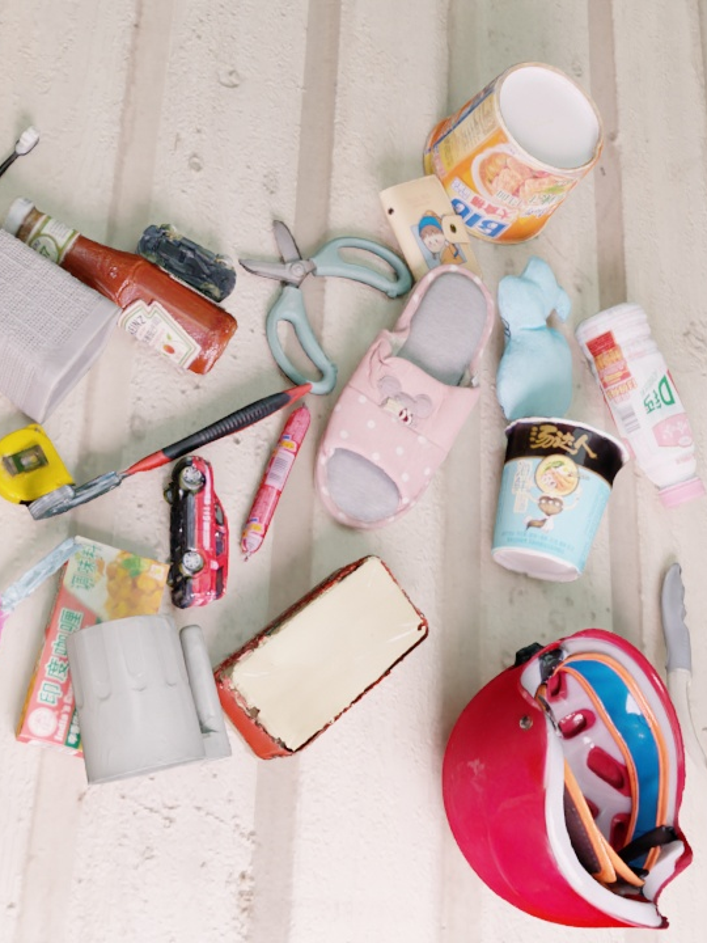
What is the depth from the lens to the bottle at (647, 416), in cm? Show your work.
Opposite edges: (603, 310), (682, 503)
Real span parallel to the image plane ≈ 20.0 cm
Apparent span = √((682 − 603)² + (503 − 310)²) = 209 px
Focal length ≈ 1200 px
Distance from the camera = focal length × real span / apparent span = 1200 × 20.0 / 209 = 114.8 cm
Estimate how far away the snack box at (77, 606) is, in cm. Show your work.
Opposite edges: (122, 549), (64, 748)
Real span parallel to the image plane ≈ 15.4 cm
Apparent span = √((122 − 64)² + (748 − 549)²) = 207 px
Distance from the camera = focal length × real span / apparent span = 1200 × 15.4 / 207 = 89.3 cm
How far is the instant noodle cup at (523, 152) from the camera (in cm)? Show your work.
Opposite edges: (453, 207), (590, 100)
Real span parallel to the image plane ≈ 16.8 cm
Apparent span = √((590 − 453)² + (207 − 100)²) = 174 px
Distance from the camera = focal length × real span / apparent span = 1200 × 16.8 / 174 = 115.9 cm
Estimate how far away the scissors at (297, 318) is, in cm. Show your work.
Opposite edges: (390, 248), (289, 380)
Real span parallel to the image plane ≈ 14.9 cm
Apparent span = √((390 − 289)² + (380 − 248)²) = 166 px
Distance from the camera = focal length × real span / apparent span = 1200 × 14.9 / 166 = 107.7 cm
